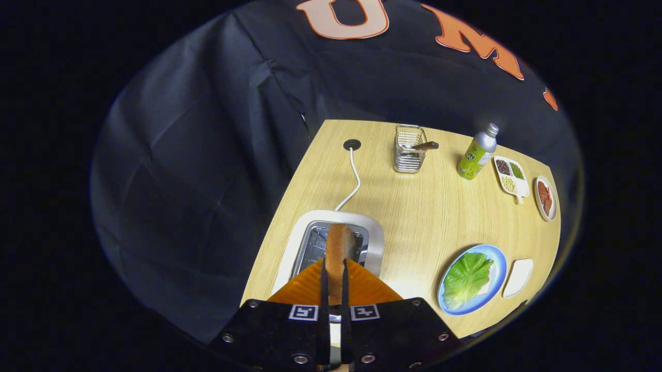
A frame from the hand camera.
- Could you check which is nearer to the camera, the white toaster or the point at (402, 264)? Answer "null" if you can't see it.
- the white toaster
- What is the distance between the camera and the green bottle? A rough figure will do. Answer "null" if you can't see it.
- 29 centimetres
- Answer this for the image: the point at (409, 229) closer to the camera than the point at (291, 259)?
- no
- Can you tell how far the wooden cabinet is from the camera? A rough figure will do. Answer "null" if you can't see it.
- null
